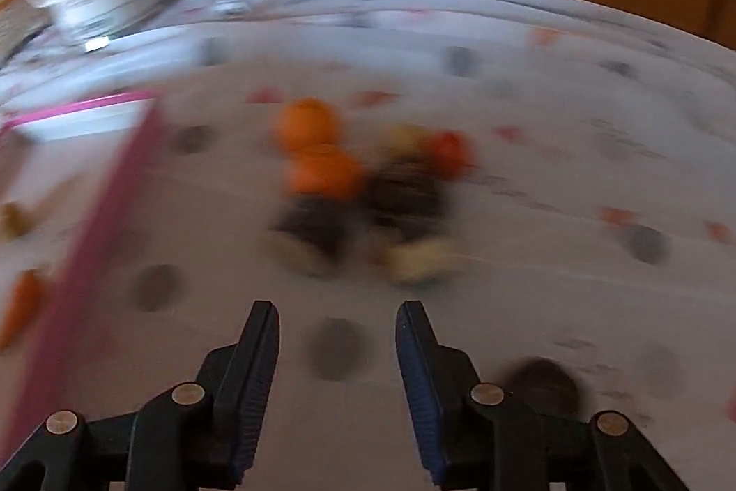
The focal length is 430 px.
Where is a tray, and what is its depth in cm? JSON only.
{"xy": [72, 166], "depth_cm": 29.4}
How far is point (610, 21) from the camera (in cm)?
34.9
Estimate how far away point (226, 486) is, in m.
0.06
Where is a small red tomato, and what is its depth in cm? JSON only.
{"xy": [448, 150], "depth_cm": 24.3}
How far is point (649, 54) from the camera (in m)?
0.28
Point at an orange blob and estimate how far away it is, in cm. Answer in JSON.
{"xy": [309, 122], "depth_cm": 25.9}
